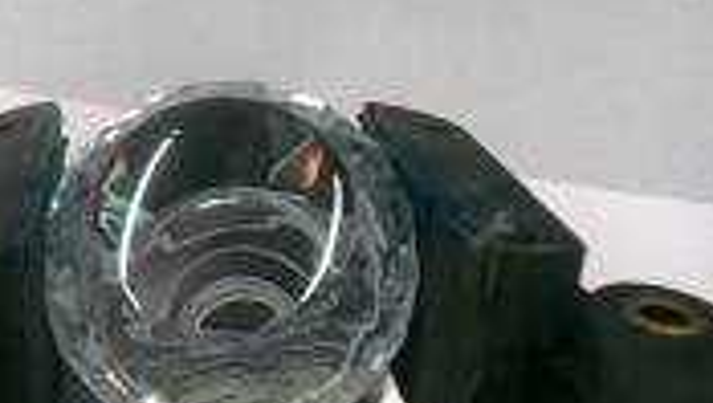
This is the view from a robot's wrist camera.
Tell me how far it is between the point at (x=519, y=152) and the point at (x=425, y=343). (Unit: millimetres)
approx 72 millimetres

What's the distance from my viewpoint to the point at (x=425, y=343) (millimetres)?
Close to 95 millimetres.

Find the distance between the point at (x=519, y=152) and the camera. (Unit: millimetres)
Roughly 160 millimetres from the viewpoint.

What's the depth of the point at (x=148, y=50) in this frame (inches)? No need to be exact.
Roughly 6 inches from the viewpoint.

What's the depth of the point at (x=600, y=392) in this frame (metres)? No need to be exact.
Depth: 0.08 metres.

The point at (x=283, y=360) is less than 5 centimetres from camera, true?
No

